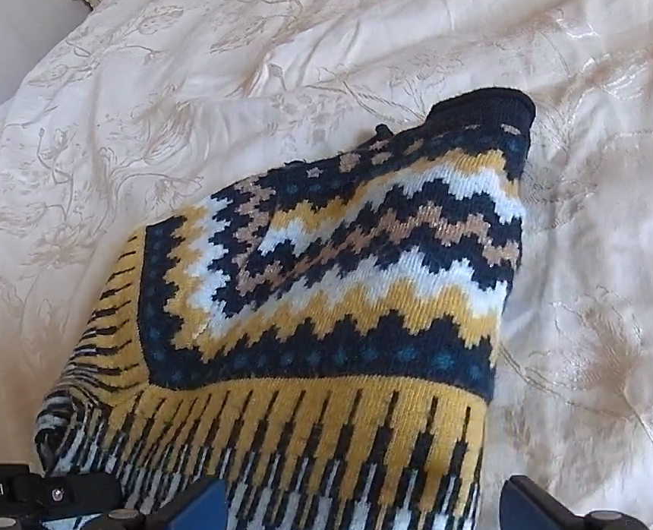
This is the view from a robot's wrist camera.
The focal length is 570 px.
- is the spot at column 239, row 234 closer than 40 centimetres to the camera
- Yes
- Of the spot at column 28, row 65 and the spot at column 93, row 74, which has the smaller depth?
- The spot at column 93, row 74
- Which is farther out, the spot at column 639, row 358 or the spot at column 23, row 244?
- The spot at column 23, row 244
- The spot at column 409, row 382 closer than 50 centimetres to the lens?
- Yes
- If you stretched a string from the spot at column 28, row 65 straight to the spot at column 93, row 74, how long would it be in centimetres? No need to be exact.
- 112 centimetres
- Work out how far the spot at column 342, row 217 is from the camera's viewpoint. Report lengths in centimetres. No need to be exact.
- 27 centimetres
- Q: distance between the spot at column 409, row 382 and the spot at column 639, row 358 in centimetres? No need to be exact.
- 10 centimetres
